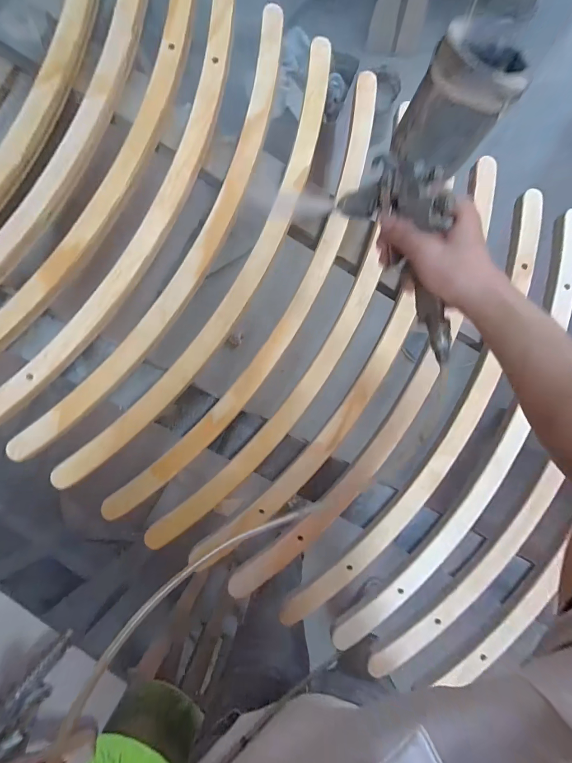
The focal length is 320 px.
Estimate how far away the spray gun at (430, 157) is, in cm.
31.4
